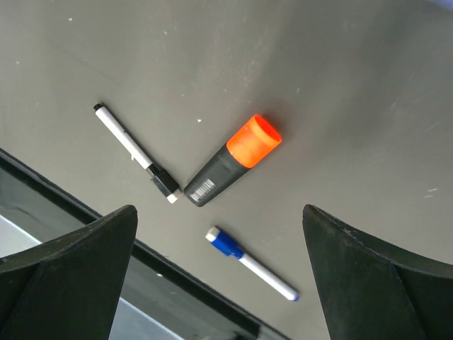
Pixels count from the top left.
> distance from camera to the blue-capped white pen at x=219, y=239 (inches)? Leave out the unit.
10.5
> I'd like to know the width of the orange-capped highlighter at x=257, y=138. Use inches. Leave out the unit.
1.0
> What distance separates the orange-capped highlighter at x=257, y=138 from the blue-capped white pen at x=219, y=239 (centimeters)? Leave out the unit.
12.1
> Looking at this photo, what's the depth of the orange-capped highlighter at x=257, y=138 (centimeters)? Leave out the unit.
18.8
